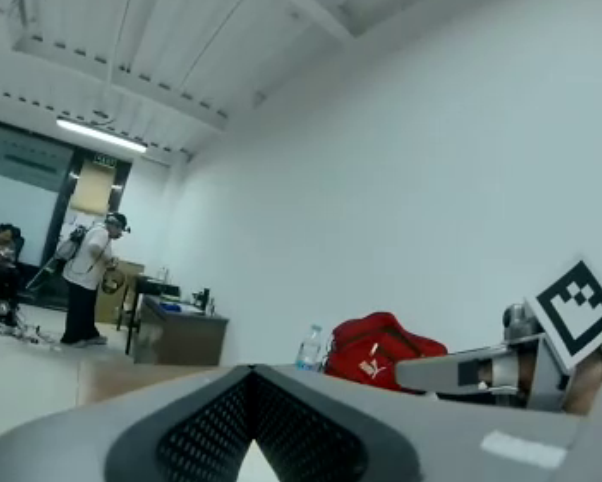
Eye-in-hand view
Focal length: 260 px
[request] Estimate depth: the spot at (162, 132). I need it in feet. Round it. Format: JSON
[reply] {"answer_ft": 10}
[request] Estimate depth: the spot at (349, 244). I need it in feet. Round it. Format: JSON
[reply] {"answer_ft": 4}
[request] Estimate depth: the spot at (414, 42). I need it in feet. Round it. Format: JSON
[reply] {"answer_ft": 4}
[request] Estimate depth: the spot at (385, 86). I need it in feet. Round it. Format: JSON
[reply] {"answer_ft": 4}
